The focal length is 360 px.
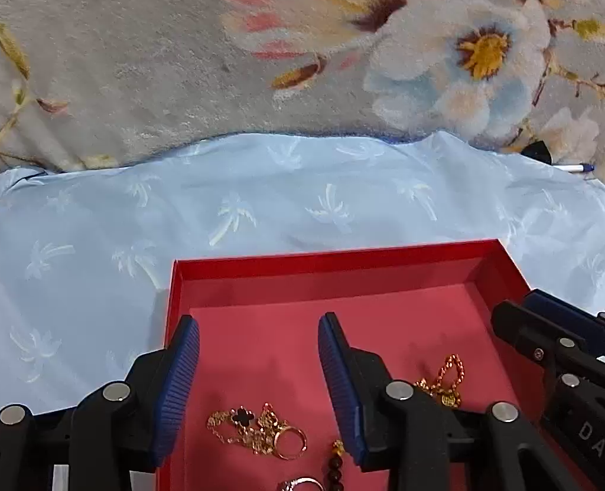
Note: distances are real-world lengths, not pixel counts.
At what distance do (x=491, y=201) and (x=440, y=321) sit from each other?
0.149 m

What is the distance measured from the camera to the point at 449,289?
281 millimetres

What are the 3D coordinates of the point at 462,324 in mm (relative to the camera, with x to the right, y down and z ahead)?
(125, 61, 258)

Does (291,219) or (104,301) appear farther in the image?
(291,219)

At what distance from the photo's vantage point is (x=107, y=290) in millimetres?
243

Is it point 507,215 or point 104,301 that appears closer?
point 104,301

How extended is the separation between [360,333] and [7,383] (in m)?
0.255

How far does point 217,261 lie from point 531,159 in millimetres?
417

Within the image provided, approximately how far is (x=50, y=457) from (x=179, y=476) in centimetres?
12.1

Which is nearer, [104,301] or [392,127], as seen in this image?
[104,301]

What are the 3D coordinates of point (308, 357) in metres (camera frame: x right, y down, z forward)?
(0.005, 0.074, 0.231)

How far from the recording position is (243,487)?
16.6 cm

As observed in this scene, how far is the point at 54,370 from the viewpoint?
0.193 meters

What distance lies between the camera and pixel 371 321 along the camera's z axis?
0.255m

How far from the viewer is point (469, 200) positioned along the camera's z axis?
1.078 ft

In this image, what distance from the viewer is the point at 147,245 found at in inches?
10.81

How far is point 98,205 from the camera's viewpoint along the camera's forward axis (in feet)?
0.989
